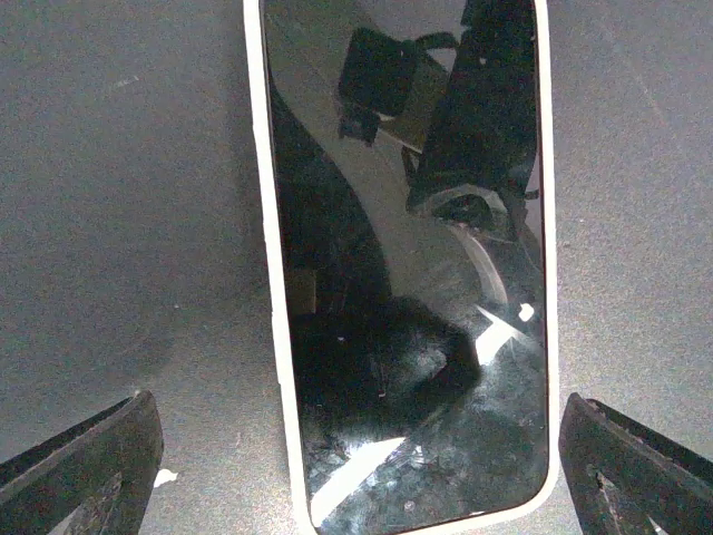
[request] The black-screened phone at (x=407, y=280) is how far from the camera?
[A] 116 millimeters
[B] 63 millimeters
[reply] A
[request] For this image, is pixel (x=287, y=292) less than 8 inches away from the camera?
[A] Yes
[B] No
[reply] A
